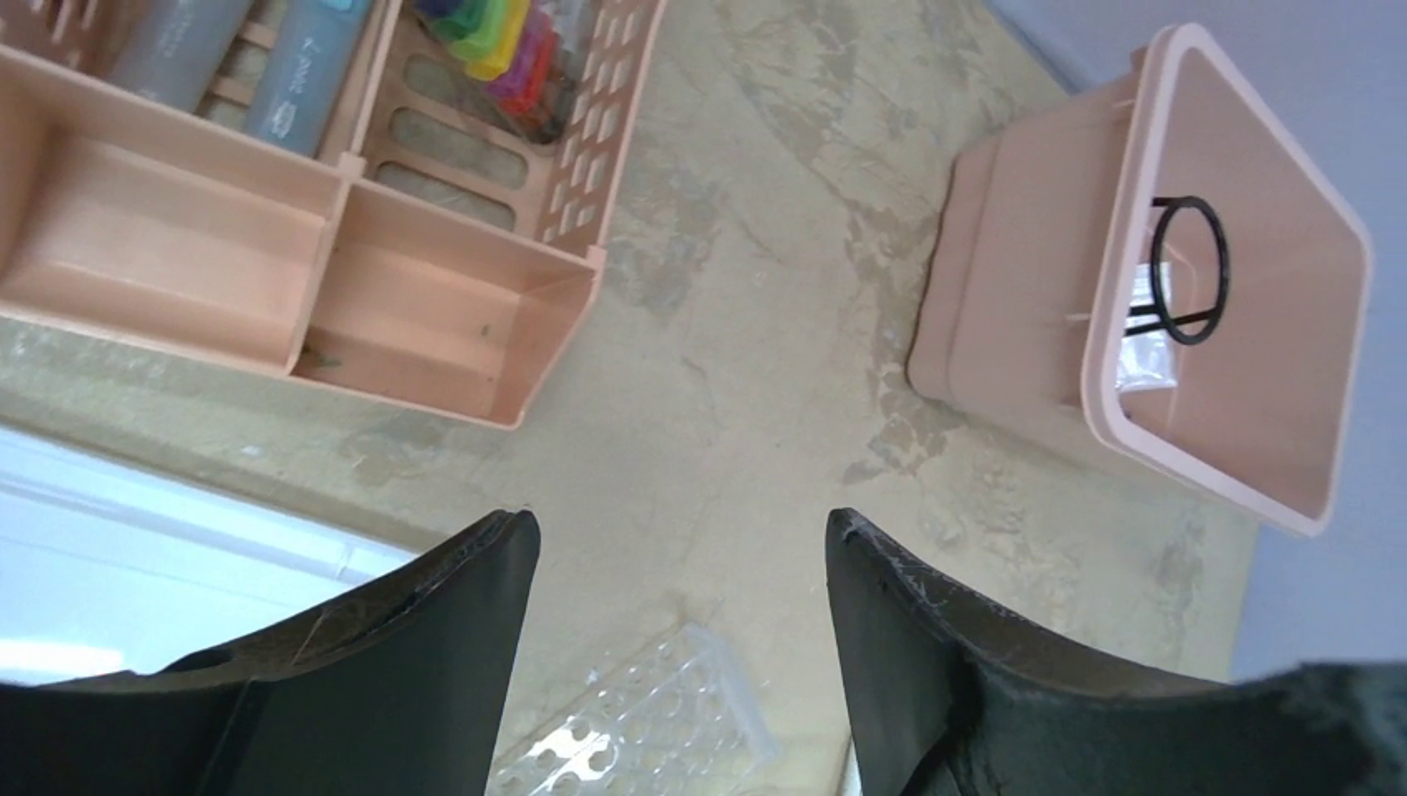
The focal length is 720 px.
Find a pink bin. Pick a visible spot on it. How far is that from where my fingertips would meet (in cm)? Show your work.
Where the fingertips would meet: pixel (676, 525), depth ≈ 14.8 cm
Pink bin: pixel (1009, 357), depth ≈ 37.2 cm
Ahead = object depth − fingertip depth = 37.2 − 14.8 = 22.4 cm
Right of the fingertips ≈ 16.2 cm
Down from the fingertips ≈ -5.0 cm
Total distance = √(ahead² + right² + down²) = √(22.4² + 16.2² + (-5.0)²) = 28.1 cm
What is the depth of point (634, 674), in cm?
36.1
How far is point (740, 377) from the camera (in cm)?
38.8
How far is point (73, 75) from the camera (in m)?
0.175
